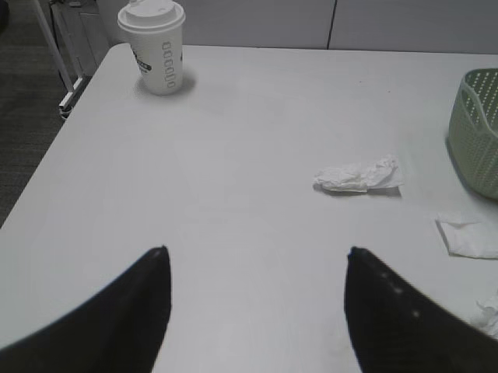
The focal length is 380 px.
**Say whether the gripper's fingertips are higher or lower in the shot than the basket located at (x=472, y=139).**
Lower.

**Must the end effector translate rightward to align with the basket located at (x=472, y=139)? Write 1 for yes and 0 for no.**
1

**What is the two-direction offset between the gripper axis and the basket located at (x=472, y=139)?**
Right: 0.244 m and down: 0.041 m.

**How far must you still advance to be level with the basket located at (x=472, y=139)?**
0.319 m.

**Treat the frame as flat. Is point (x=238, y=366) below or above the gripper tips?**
Below.

